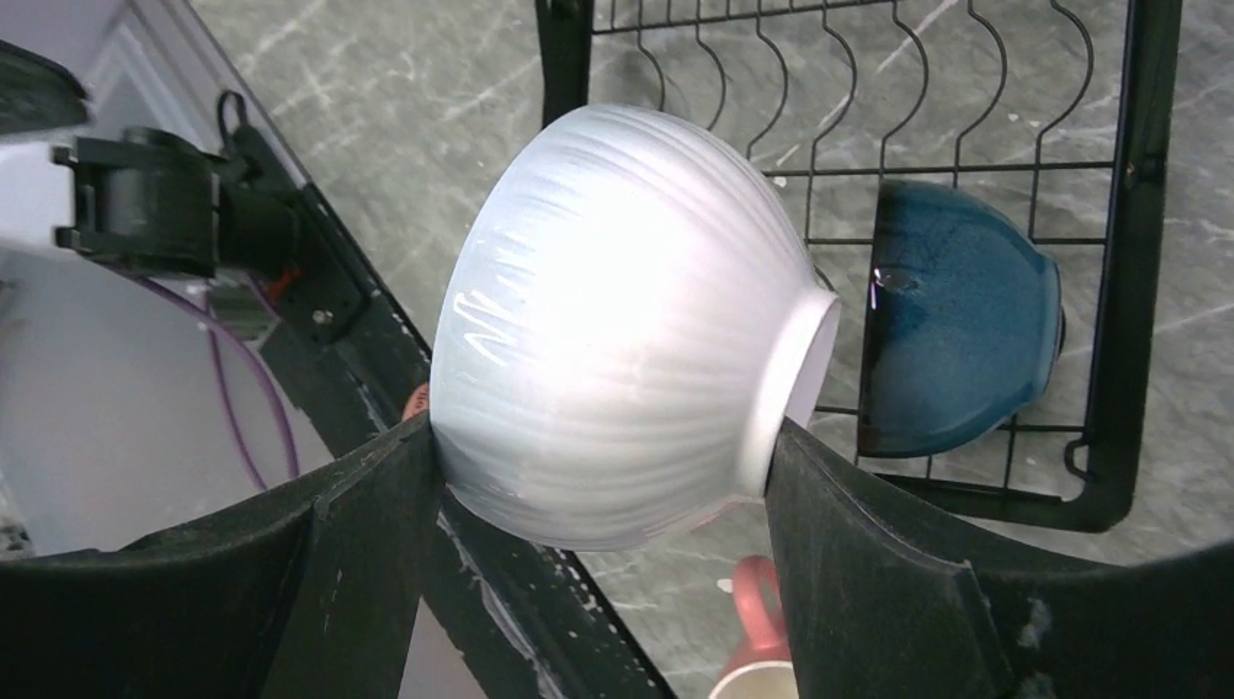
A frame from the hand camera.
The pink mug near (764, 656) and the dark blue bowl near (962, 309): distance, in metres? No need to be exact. around 0.17 m
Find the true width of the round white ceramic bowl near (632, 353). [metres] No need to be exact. around 0.08 m
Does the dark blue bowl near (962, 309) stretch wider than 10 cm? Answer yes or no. no
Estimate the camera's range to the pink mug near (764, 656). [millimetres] around 279 mm
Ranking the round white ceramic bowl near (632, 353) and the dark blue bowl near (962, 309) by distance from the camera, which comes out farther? the dark blue bowl
